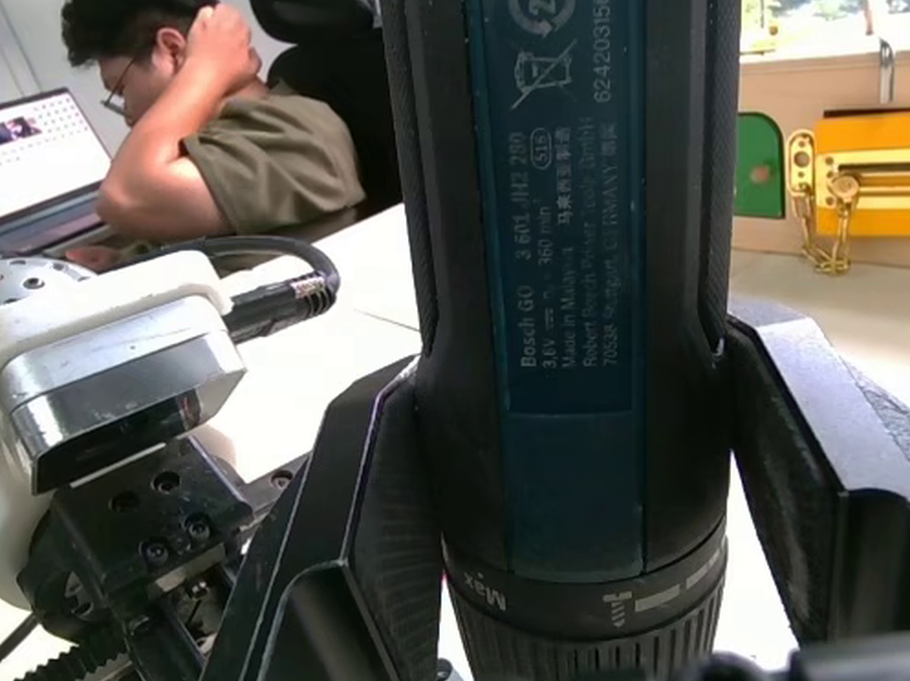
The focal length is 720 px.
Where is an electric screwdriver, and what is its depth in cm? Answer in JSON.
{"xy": [563, 70], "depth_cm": 6.3}
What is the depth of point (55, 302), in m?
0.138
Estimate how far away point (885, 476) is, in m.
0.059
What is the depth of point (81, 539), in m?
0.158
